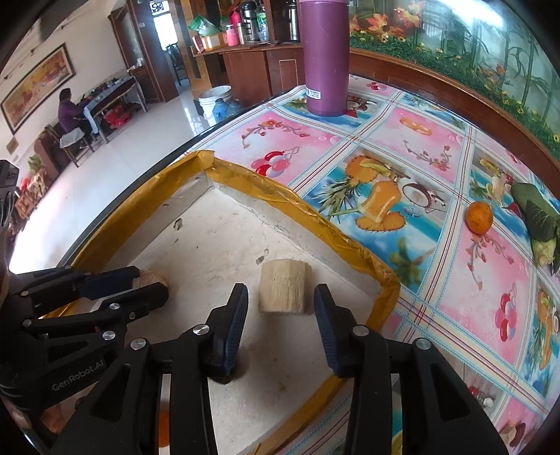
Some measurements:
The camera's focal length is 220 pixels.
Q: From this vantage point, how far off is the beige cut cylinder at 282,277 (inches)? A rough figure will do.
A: 5 in
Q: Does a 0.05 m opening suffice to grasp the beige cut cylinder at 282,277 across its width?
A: Yes
